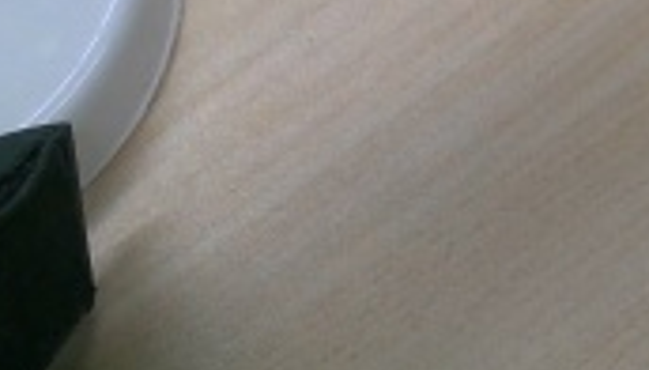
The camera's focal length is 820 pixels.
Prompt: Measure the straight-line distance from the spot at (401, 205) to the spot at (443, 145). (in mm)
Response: 10 mm.

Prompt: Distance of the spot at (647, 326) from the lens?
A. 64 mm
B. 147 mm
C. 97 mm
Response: C. 97 mm

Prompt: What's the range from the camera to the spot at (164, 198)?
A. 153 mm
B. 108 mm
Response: B. 108 mm

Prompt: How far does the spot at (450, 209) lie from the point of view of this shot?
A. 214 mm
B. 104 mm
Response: B. 104 mm

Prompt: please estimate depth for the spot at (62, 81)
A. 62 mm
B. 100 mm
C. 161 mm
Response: B. 100 mm

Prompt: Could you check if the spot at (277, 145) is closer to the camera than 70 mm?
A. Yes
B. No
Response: B. No

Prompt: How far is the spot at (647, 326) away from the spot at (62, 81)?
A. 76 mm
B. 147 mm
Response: A. 76 mm

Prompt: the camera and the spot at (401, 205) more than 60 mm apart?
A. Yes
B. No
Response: A. Yes

